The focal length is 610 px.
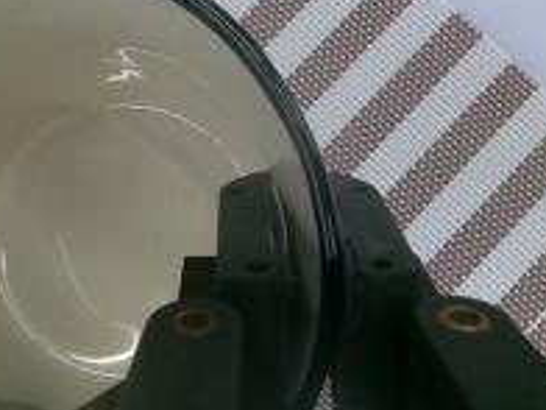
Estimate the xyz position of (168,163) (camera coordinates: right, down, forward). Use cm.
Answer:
(-2.9, -1.2, 16.6)

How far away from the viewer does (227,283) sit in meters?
0.08

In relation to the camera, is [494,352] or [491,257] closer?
[494,352]

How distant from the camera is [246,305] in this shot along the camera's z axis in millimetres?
77

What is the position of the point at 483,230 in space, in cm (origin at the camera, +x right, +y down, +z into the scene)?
(6.2, 0.7, 18.4)

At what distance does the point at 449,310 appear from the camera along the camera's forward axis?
0.241 ft

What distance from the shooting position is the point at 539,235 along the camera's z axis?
0.604 feet

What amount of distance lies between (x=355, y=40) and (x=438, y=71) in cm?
2.7

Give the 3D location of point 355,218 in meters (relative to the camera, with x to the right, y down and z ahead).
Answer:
(0.012, 0.002, 0.090)

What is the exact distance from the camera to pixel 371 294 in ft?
0.25

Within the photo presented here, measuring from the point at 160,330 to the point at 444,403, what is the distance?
0.03m

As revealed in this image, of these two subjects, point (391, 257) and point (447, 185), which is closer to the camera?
point (391, 257)

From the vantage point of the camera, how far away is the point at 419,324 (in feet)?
0.23

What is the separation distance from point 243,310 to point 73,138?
10.3 centimetres

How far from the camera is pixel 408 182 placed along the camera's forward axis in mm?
183

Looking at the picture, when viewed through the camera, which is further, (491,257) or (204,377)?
(491,257)

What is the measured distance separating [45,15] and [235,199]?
0.04 metres

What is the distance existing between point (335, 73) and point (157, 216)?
6.9 cm

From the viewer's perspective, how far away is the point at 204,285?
0.08 meters

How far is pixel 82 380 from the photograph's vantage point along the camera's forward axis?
0.16 metres
